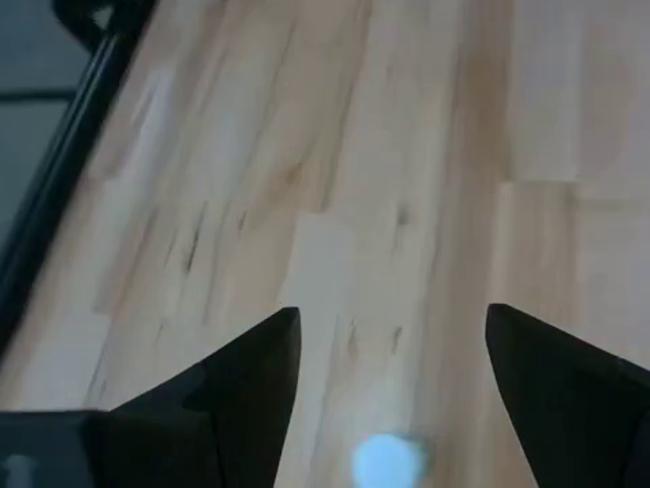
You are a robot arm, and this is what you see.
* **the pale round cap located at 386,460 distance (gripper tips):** 9.6 cm
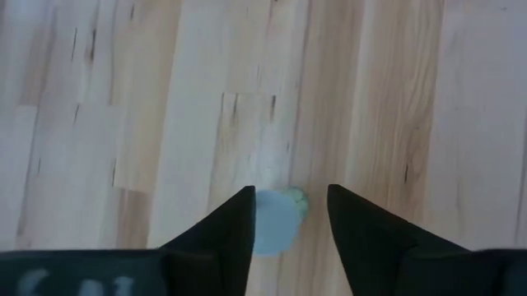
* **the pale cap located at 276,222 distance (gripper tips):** 1.2 cm
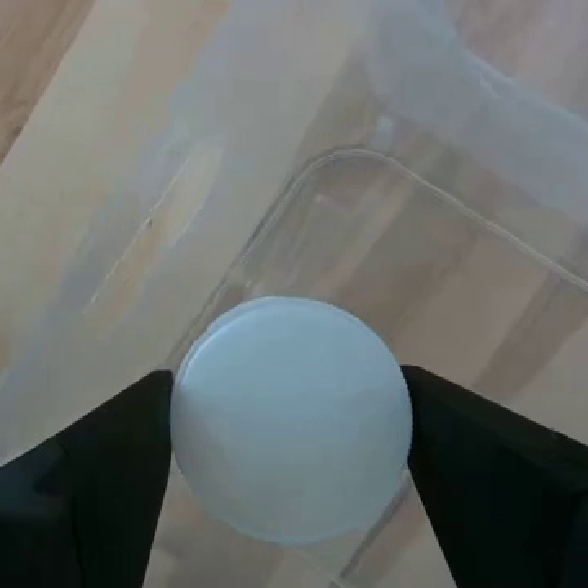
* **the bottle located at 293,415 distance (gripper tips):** 1.4 cm
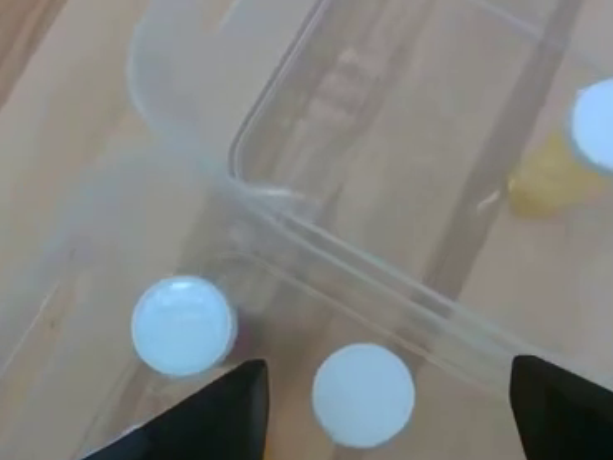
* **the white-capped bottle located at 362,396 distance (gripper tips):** 3.1 cm
